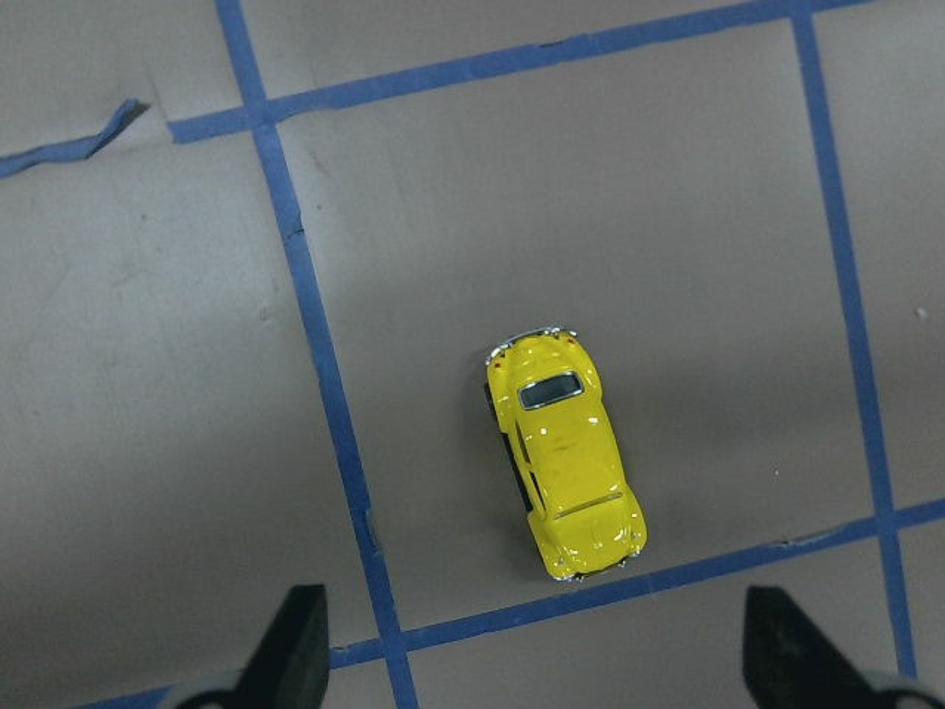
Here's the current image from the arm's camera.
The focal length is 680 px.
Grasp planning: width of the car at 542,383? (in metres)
Best guess: 0.042 m.
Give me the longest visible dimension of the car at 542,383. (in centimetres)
I make the car at 542,383 about 10.4 cm.
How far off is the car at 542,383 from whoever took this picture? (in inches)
About 10.6 in.
